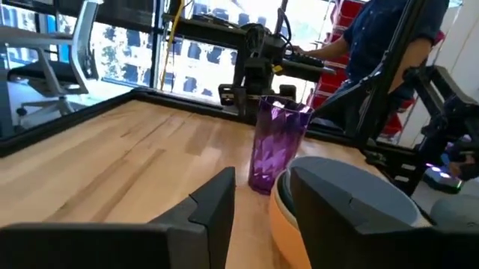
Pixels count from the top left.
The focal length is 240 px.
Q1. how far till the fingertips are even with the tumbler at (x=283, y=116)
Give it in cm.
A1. About 26.1 centimeters.

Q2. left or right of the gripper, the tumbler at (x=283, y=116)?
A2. Right.

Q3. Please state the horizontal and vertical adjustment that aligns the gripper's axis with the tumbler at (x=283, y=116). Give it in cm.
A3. Right: 5.2 centimeters, then down: 4.0 centimeters.

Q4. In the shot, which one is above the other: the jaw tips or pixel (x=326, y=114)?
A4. Pixel (x=326, y=114).

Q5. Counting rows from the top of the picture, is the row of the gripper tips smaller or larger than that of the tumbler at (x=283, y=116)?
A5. Larger.

